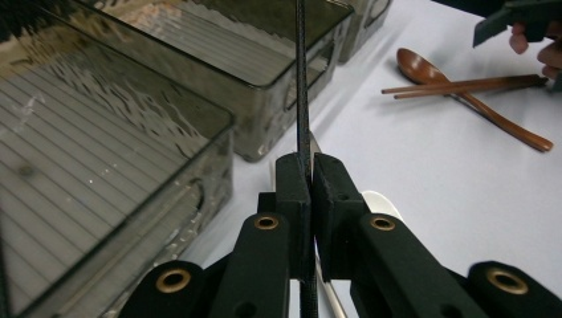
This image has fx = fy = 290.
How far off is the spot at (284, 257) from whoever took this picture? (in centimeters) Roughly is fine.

That's 6 centimeters.

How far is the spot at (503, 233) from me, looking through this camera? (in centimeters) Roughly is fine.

Approximately 22 centimeters.

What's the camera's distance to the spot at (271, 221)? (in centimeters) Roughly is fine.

The depth is 7 centimeters.

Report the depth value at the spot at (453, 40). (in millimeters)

Looks like 407 millimeters.

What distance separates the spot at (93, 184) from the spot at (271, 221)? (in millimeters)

My estimate is 187 millimeters.

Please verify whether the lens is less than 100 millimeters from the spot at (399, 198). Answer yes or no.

no

